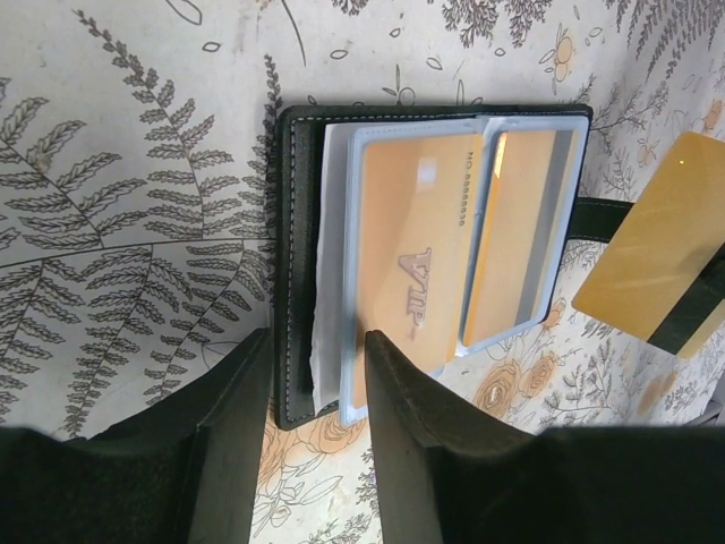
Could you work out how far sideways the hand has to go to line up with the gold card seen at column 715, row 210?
I'd say 15.1 cm right.

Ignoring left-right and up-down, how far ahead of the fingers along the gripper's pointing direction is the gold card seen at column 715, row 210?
Something like 5.6 cm.

